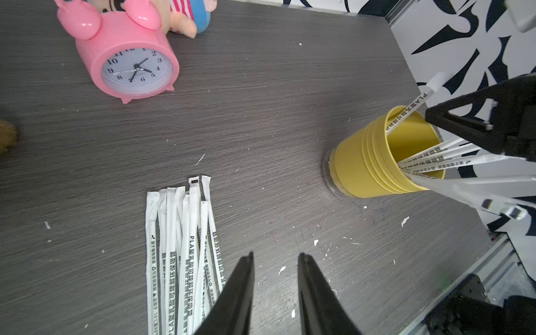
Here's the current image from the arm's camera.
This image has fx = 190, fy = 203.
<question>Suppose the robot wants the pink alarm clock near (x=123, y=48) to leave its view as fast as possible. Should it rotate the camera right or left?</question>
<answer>Right.</answer>
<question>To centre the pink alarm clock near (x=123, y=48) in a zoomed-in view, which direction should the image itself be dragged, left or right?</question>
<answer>Right.</answer>
